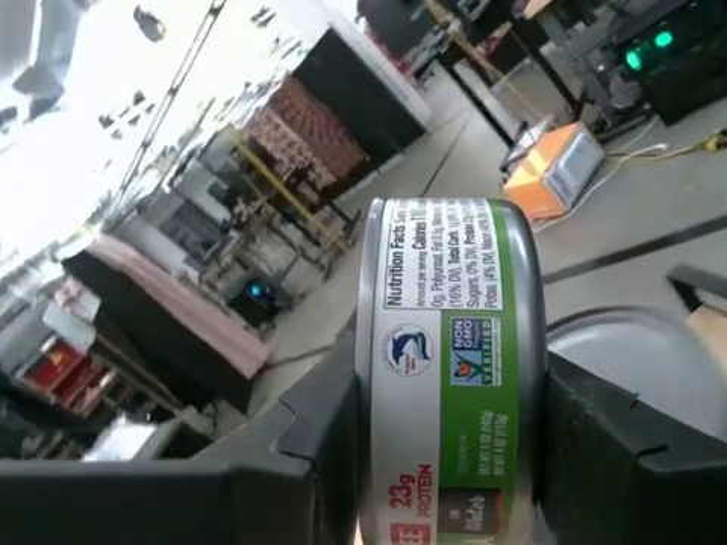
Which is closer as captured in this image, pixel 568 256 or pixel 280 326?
pixel 568 256

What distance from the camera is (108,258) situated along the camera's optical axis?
3959 mm

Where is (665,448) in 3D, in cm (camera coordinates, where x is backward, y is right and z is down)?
(-5.8, 3.8, 2.2)

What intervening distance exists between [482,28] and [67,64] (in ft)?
12.002

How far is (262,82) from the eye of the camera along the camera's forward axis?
5828 mm

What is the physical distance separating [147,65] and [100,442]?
4786mm

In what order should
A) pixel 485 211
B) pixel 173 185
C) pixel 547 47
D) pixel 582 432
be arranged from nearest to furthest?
pixel 582 432, pixel 485 211, pixel 547 47, pixel 173 185

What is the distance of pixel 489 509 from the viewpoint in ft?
0.281

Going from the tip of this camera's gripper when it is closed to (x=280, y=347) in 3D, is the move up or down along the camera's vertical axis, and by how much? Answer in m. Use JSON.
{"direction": "down", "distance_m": 0.682}

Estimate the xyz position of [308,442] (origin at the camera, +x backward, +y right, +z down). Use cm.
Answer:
(-6.4, -0.7, 2.2)

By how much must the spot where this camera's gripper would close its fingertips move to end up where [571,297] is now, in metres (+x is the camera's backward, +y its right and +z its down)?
(-1.915, 0.865, 0.087)

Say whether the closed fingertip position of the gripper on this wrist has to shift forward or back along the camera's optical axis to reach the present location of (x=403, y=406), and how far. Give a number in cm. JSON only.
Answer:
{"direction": "back", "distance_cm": 2.4}

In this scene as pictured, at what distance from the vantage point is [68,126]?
4.745 metres

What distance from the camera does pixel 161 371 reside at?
13.639ft

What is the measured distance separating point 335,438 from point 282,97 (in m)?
6.772

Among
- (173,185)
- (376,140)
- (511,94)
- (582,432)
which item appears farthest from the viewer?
(376,140)

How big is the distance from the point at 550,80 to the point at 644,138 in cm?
84.0

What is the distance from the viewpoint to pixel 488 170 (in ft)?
12.444

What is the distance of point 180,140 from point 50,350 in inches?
99.08

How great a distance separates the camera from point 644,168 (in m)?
2.258

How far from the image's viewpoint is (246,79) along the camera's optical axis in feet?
18.781

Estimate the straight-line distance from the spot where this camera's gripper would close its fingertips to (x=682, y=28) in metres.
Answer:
2.733

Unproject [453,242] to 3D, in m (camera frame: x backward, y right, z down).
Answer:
(-0.095, 0.018, -0.006)

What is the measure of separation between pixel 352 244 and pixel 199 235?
1.732 metres

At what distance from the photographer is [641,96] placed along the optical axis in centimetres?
255.4

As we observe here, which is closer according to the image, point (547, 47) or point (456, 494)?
point (456, 494)

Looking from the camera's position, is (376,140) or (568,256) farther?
(376,140)
